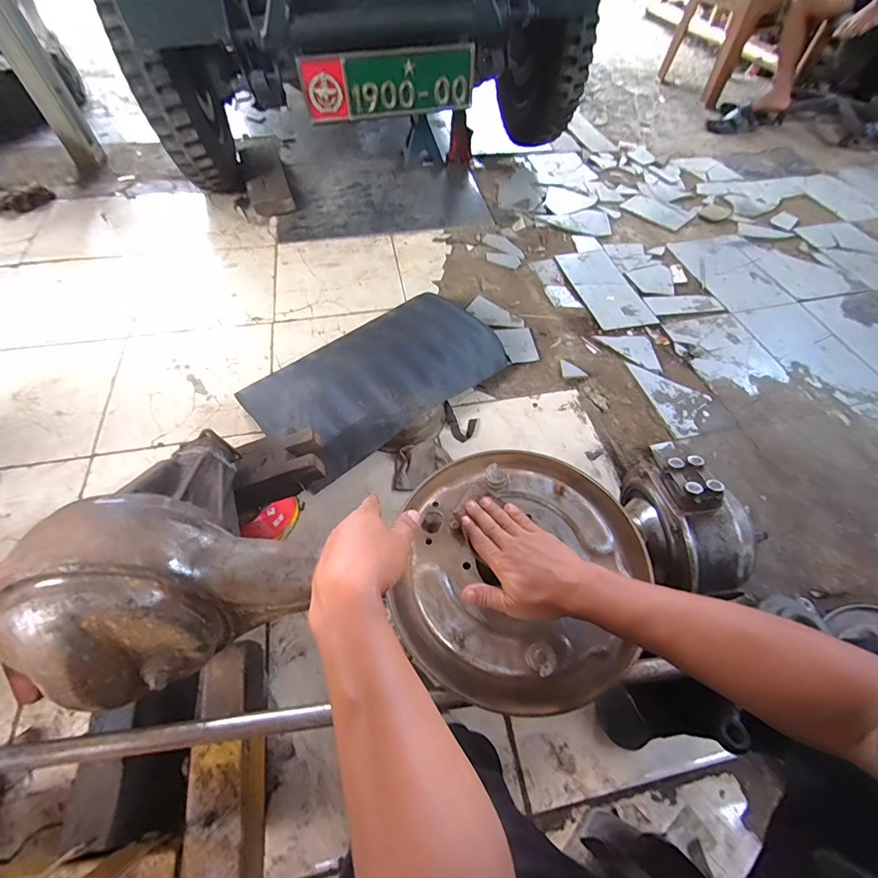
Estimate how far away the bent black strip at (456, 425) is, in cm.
101.2
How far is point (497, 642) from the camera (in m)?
0.47
